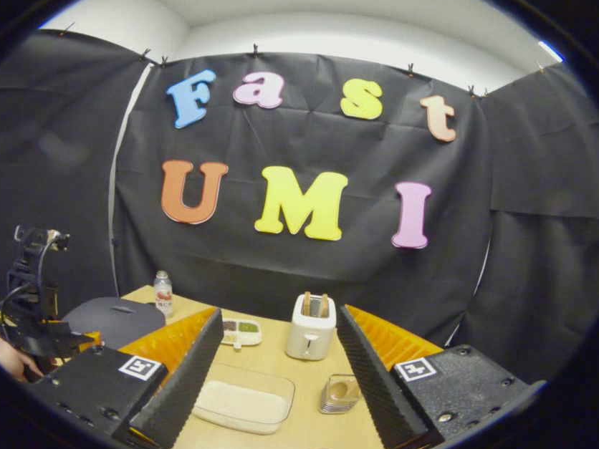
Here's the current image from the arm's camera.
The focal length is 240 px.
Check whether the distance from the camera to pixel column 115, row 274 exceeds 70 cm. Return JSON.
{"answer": true}
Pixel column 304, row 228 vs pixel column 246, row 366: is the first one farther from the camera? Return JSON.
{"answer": true}
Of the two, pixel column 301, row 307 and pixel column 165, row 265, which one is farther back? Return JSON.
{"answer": "pixel column 165, row 265"}
